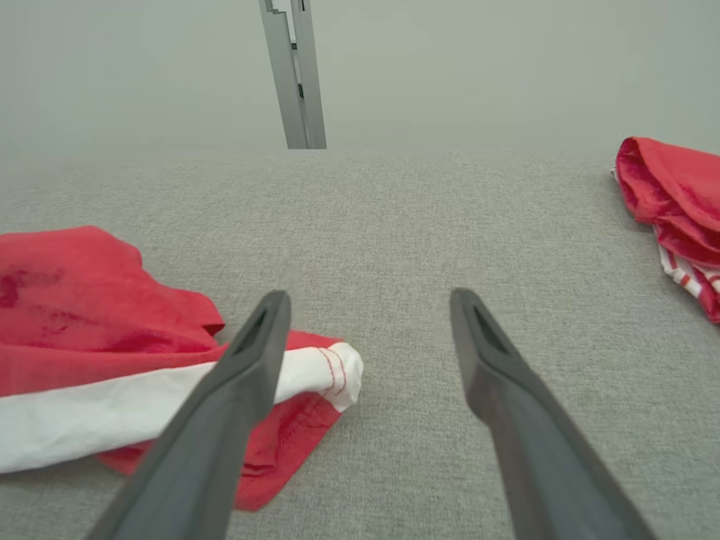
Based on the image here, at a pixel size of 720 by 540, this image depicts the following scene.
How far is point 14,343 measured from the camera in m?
0.19

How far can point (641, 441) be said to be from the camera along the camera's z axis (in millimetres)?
177

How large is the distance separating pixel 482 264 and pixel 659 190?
0.478 feet

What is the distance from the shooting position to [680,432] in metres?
0.18

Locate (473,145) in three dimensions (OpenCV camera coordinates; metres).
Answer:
(0.200, -0.218, 0.715)

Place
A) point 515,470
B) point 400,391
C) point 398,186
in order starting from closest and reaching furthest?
point 515,470 < point 400,391 < point 398,186

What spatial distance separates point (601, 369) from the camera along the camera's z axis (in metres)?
0.20

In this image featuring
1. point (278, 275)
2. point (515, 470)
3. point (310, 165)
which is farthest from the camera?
point (310, 165)

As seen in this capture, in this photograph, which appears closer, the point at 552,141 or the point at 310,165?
the point at 310,165

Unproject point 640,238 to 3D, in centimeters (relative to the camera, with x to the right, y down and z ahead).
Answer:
(19.7, -2.2, 28.4)

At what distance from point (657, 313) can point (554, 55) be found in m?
0.53

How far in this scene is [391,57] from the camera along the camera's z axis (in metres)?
0.64

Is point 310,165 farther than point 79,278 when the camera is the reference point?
Yes

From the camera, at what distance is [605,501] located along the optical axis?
5.8 cm

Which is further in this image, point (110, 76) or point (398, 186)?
point (110, 76)

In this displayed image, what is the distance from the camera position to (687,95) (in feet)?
2.03

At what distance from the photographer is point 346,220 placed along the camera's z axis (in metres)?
0.31

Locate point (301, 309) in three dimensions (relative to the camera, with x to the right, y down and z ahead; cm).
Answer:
(-3.5, 2.4, 24.3)

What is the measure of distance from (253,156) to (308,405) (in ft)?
1.09

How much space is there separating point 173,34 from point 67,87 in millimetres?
263

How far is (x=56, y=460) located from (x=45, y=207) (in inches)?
11.71

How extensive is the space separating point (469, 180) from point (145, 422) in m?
0.31

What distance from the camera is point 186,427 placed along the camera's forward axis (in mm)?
67
